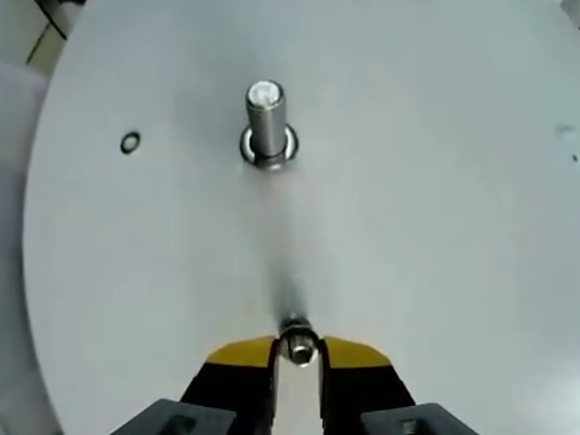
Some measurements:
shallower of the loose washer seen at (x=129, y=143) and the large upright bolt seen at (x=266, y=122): The large upright bolt
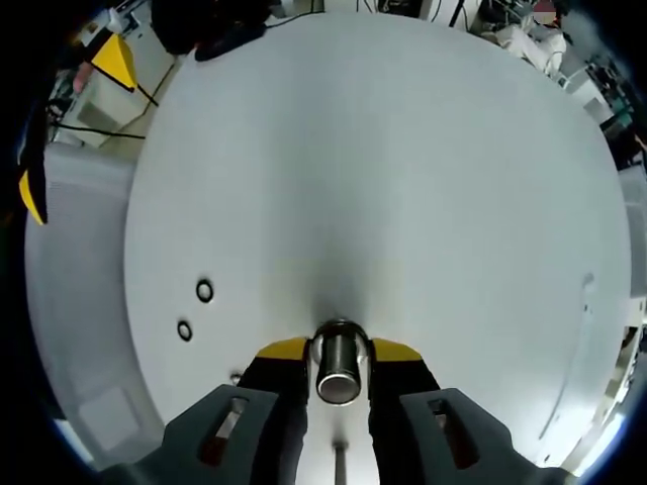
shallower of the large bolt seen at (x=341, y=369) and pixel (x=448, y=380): The large bolt seen at (x=341, y=369)
